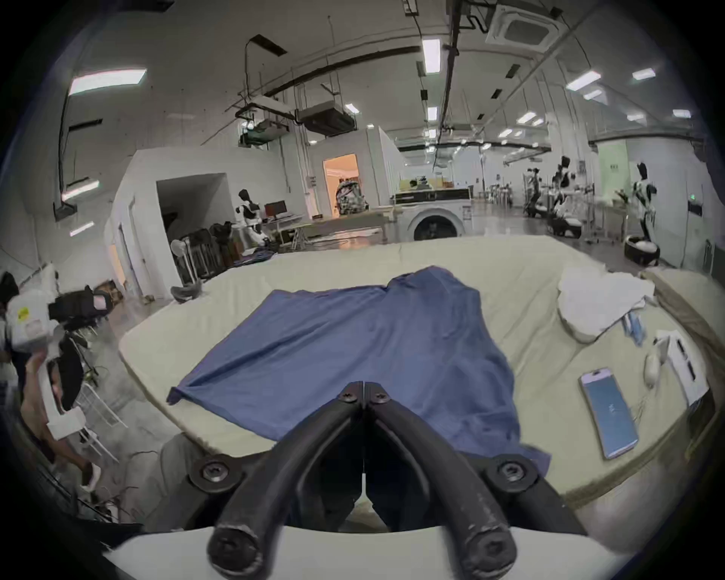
So how far away from us is pixel (357, 141) in this picture? [mm]
=> Around 5595 mm.
Which one is deeper in the image, pixel (317, 278) or pixel (551, 320)?
=> It's pixel (317, 278).
Distance of pixel (373, 285) from the lens? [mm]
=> Close to 635 mm.
Distance of pixel (486, 411) relative to pixel (551, 320)? [mm]
=> approx 287 mm
Estimate the camera's range to pixel (190, 224). [mm]
=> About 4975 mm.
Along the viewing direction, how far away is pixel (486, 411)? [mm]
=> It's about 212 mm away.
Could you work out the distance between pixel (357, 141) and pixel (317, 278)? [mm]
=> The distance is about 6575 mm.
depth from camera for pixel (301, 255)
[mm]
=> Its depth is about 1244 mm.
